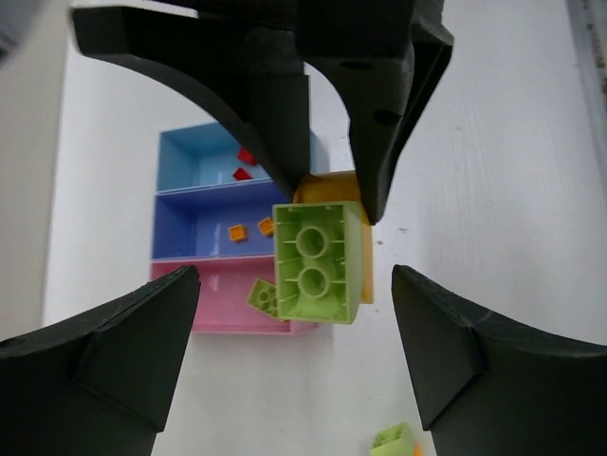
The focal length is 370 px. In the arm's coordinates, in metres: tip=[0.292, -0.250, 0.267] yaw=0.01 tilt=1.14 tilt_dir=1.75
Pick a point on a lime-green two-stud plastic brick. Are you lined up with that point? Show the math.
Lime-green two-stud plastic brick: pixel (317, 237)
Spot straight below the gripper: (296, 274)
Gap right in the image ≈ 0.010 m
Gap up in the image ≈ 0.015 m
Image right, in the arm's axes = (cos(yaw), sin(yaw)) = (cos(0.01), sin(0.01)) = (1.000, 0.010)
Image up, in the arm's axes = (-sin(yaw), cos(yaw)) = (-0.010, 1.000)
Move = gap right · image right + gap up · image up = 0.010 · (1.000, 0.010) + 0.015 · (-0.010, 1.000) = (0.010, 0.015) m
Target = tip + move = (0.292, -0.250) + (0.010, 0.015) = (0.302, -0.235) m
Distance to move = √(0.010² + 0.015²) = 0.018 m
Lined up (within 0.02 m)? 0.018 < 0.02, so yes
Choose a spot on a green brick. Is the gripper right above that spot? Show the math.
Green brick: pixel (262, 296)
Spot straight below the gripper: (296, 274)
Gap right in the image ≈ -0.129 m
Gap up in the image ≈ 0.004 m
Image right, in the arm's axes = (cos(yaw), sin(yaw)) = (cos(0.01), sin(0.01)) = (1.000, 0.010)
Image up, in the arm's axes = (-sin(yaw), cos(yaw)) = (-0.010, 1.000)
Move = gap right · image right + gap up · image up = -0.129 · (1.000, 0.010) + 0.004 · (-0.010, 1.000) = (-0.129, 0.003) m
Target = tip + move = (0.292, -0.250) + (-0.129, 0.003) = (0.163, -0.247) m
Distance to move = √((-0.129)² + 0.003²) = 0.129 m
Lined up (within 0.02 m)? 0.129 ≥ 0.02, so no
